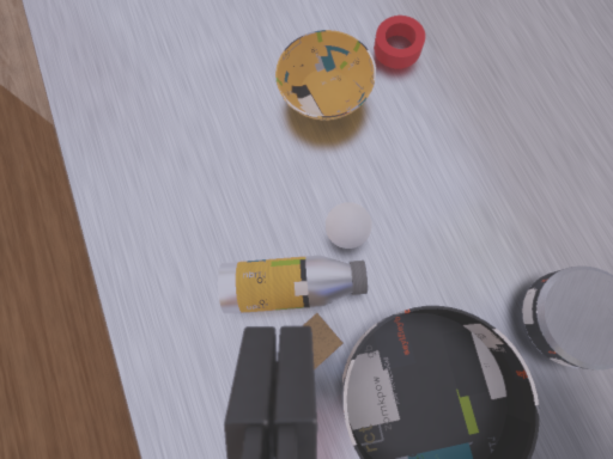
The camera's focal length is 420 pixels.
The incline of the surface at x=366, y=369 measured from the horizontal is 0 deg.
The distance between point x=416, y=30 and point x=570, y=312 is 31 centimetres.
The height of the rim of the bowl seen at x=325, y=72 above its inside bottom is 3 centimetres.
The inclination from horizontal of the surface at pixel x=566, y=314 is 0 deg.
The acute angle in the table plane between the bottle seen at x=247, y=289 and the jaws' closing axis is 3 deg.
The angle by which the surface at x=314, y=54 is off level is 51 deg.
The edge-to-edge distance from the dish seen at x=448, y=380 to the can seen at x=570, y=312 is 3 centimetres.
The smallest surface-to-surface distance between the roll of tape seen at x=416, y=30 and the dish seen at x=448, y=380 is 26 centimetres.
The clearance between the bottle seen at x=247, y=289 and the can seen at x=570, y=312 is 14 centimetres.
